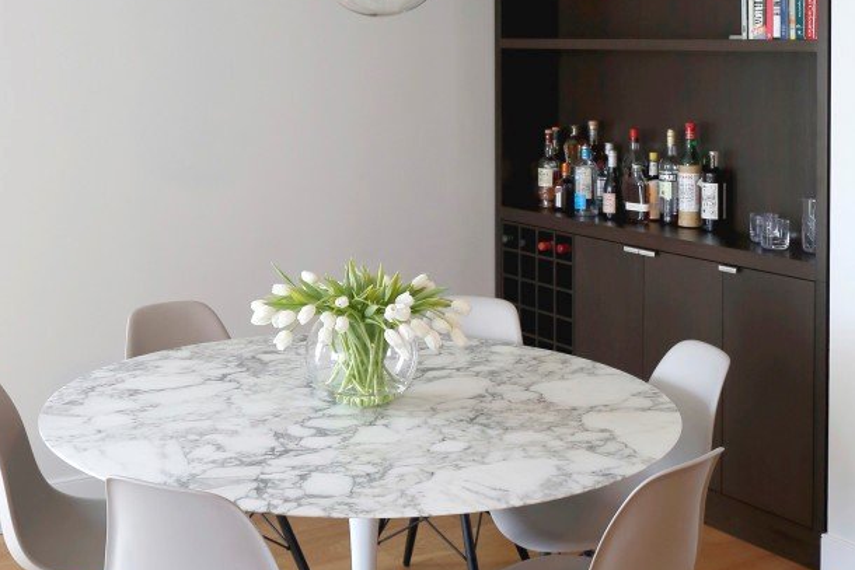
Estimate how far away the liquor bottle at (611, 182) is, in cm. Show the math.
Endpoints: (610, 141), (610, 222)
Actual span ≈ 27.4 cm
Span in pixels = 222 - 141 = 81 px
Focal length ≈ 1290 px
Depth = focal length × actual span / span in pixels = 1290 × 27.4 / 81 = 436.4 cm
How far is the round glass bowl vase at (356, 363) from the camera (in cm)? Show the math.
Endpoints: (308, 365), (418, 365)
Actual span ≈ 22.2 cm
Span in pixels = 418 - 308 = 110 px
Depth = focal length × actual span / span in pixels = 1290 × 22.2 / 110 = 260.3 cm
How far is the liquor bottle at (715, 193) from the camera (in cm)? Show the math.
Endpoints: (713, 150), (713, 235)
Actual span ≈ 26.8 cm
Span in pixels = 235 - 150 = 85 px
Depth = focal length × actual span / span in pixels = 1290 × 26.8 / 85 = 406.7 cm
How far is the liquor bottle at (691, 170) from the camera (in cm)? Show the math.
Endpoints: (689, 121), (689, 230)
Actual span ≈ 34.5 cm
Span in pixels = 230 - 121 = 109 px
Depth = focal length × actual span / span in pixels = 1290 × 34.5 / 109 = 408.3 cm
